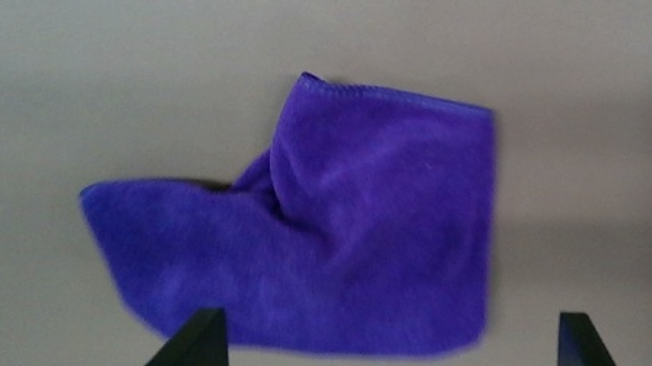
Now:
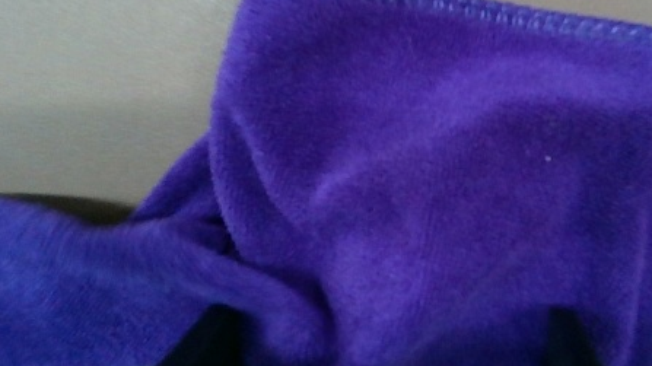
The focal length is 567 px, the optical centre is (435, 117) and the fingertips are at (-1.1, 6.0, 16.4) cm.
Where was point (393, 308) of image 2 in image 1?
[358, 234]
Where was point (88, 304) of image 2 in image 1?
[206, 234]
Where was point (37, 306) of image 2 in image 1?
[183, 233]
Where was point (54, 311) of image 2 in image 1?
[191, 236]
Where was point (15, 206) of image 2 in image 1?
[178, 183]
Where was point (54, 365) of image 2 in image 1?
[189, 264]
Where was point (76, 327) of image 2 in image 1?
[200, 245]
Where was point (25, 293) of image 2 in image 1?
[178, 226]
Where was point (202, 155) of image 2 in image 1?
[265, 161]
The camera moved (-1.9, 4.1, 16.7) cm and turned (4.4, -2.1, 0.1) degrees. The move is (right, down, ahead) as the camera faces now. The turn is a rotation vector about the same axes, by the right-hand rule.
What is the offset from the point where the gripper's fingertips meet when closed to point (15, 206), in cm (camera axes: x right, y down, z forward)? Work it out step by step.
Same point in image 1: (178, 183)
Lens distortion: small
Corrected for the turn = (178, 183) rotated by (-4.4, 2.1, -0.1) degrees = (200, 227)
Disparity in x = 200 - 15 = 185 px
Pixels from centre = 200 - 435 = -235 px
Depth = (focal length × move right - pixels from centre × move ahead) / disparity = (567 × (-1.9) - (-235) × 16.7) / 185 = (-1077.3 - (-3924.5)) / 185 = 2847.2 / 185 = 15.4 cm
Right of the camera ≈ -11.6 cm
Down from the camera ≈ 2.4 cm
Offset = (right, down, depth) - fingertips = (-11.6, 2.4, 15.4) - (-1.1, 6.0, 16.4) = (-10.5, -3.6, -1.0) cm
Between the fingers? no
